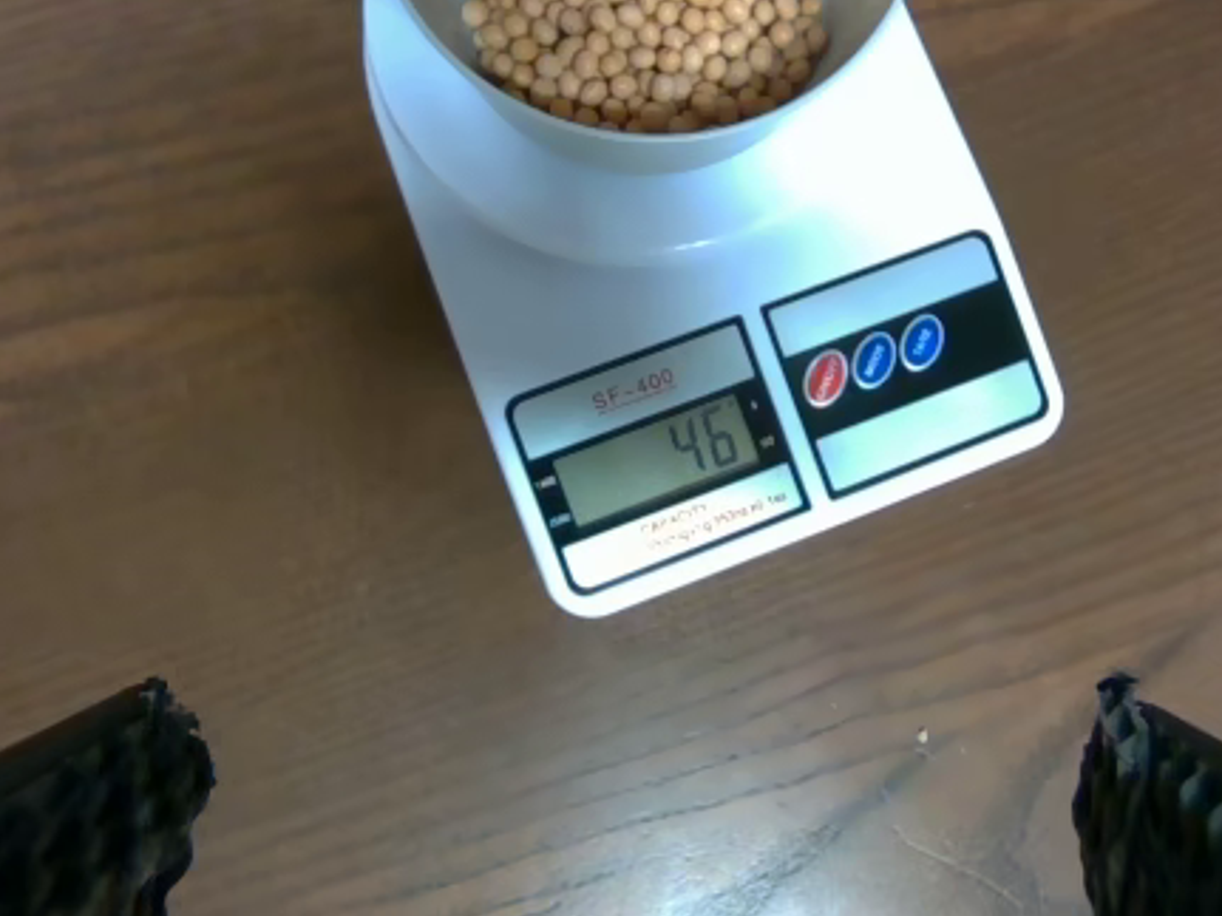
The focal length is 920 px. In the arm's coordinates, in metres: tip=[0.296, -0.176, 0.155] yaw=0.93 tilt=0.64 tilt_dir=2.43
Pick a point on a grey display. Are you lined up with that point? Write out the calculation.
Grey display: at (656, 452)
Where the gripper would land if lowered vertically: (612, 656)
Error right in the image ≈ 0.010 m
Error up in the image ≈ 0.055 m
Image right, in the arm's axes = (cos(yaw), sin(yaw)) = (cos(0.93), sin(0.93)) = (0.598, 0.802)
Image up, in the arm's axes = (-sin(yaw), cos(yaw)) = (-0.802, 0.598)
Move = error right * image right + error up * image up = 0.010 * (0.598, 0.802) + 0.055 * (-0.802, 0.598) = (-0.038, 0.041) m
Goal = tip + move = (0.296, -0.176) + (-0.038, 0.041) = (0.258, -0.135) m
Length of the move = sqrt((-0.038)^2 + 0.041^2) = 0.056 m
Lined up (within 0.02 m)? 0.056 >= 0.02, so no
